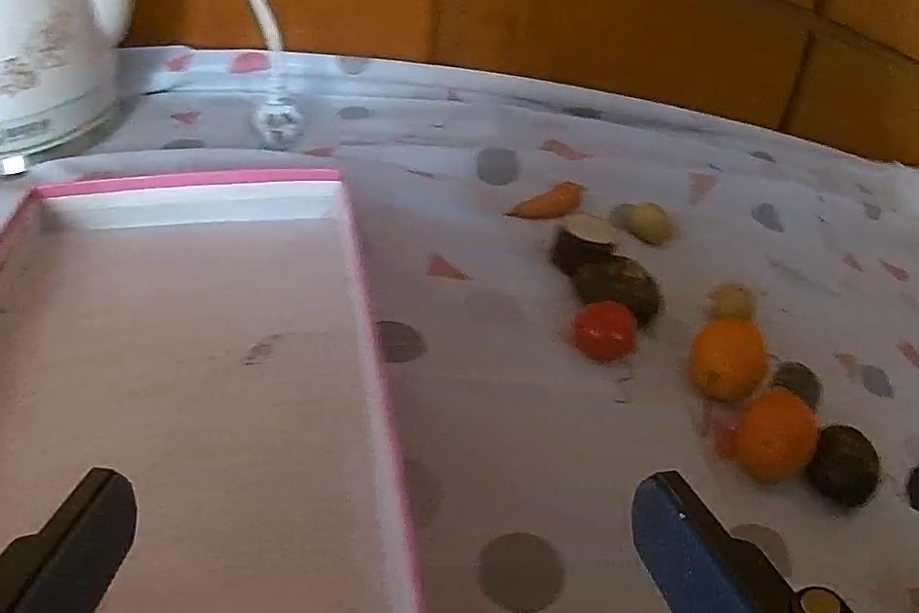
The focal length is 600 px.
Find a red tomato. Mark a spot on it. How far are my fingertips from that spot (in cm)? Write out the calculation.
Where the fingertips would meet: at (380, 451), depth ≈ 13.1 cm
Red tomato: at (606, 326), depth ≈ 26.0 cm
Ahead = object depth - fingertip depth = 26.0 - 13.1 = 12.9 cm
Right of the fingertips ≈ 10.3 cm
Down from the fingertips ≈ -2.1 cm
Total distance = √(ahead² + right² + down²) = √(12.9² + 10.3² + (-2.1)²) = 16.6 cm
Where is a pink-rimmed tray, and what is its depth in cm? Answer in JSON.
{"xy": [174, 331], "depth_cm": 25.4}
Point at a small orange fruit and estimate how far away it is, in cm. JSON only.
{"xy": [778, 427], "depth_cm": 20.3}
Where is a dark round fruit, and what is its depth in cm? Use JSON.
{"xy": [843, 471], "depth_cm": 19.7}
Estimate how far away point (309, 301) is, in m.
0.27
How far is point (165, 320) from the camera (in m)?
0.26
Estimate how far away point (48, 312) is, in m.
0.26
